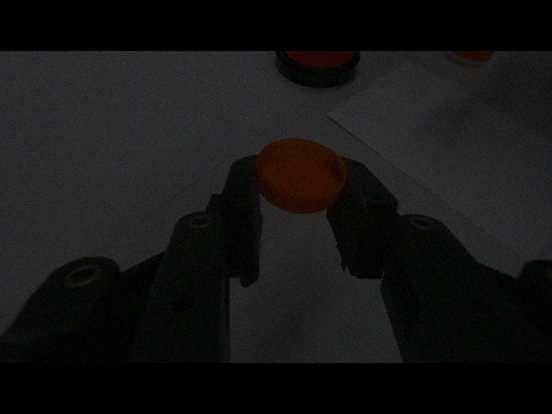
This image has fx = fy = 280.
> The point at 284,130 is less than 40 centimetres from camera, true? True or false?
true
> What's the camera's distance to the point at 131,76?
I'd estimate 22.0 centimetres.
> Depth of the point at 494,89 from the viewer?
I'd say 23.0 centimetres.
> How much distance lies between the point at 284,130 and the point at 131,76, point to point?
Roughly 13.2 centimetres in a straight line.
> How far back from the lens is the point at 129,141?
It's 18.5 centimetres away.
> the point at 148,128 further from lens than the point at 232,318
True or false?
true
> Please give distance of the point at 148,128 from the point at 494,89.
Somewhere around 27.2 centimetres.
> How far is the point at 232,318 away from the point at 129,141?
That's roughly 13.4 centimetres.
